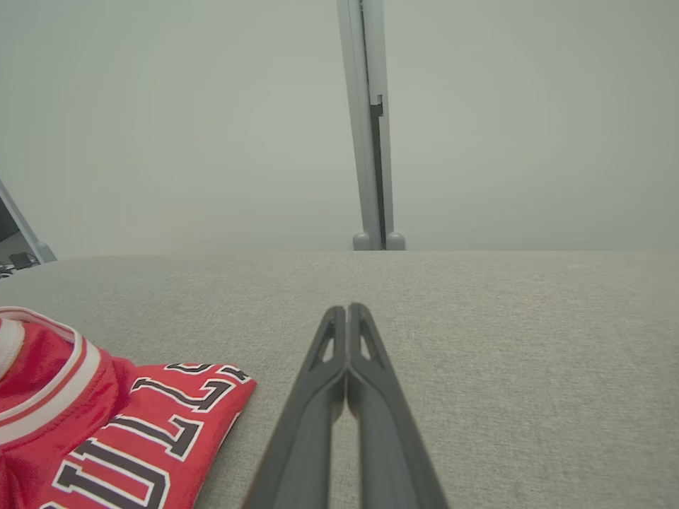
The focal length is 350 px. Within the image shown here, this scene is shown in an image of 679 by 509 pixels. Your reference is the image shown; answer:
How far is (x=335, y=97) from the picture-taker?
25.85 inches

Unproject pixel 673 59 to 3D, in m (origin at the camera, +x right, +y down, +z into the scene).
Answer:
(0.487, -0.286, 0.503)

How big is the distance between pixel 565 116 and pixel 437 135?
0.669 ft

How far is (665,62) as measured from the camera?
0.51 m

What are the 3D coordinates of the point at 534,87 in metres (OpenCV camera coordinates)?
(0.310, -0.267, 0.569)

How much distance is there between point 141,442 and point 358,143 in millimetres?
615

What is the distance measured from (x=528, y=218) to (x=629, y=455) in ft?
1.83

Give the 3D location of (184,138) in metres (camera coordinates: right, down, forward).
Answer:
(-0.334, -0.249, 0.763)

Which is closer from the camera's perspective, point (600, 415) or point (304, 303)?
point (600, 415)

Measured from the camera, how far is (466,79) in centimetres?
58.9

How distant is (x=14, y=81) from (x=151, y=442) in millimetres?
1003

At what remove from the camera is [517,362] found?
0.24m

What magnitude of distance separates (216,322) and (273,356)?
0.09 metres

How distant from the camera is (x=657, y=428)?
0.19m

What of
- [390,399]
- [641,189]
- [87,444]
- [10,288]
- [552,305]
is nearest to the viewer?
[390,399]

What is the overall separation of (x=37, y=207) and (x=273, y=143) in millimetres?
753

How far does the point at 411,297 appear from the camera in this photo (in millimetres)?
331

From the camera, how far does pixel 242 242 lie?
86.1 centimetres

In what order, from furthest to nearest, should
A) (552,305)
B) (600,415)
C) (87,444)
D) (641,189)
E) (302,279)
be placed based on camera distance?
(641,189) → (302,279) → (552,305) → (600,415) → (87,444)

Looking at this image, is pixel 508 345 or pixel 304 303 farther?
pixel 304 303

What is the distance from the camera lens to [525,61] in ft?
1.83

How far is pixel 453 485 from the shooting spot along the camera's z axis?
17.7 cm

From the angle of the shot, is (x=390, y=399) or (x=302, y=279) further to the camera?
(x=302, y=279)
